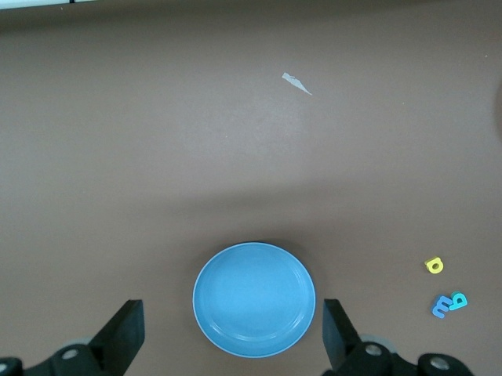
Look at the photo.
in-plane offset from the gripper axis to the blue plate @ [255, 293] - 1.3 cm right, 14.0 cm down.
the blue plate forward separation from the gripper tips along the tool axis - 33.6 cm.
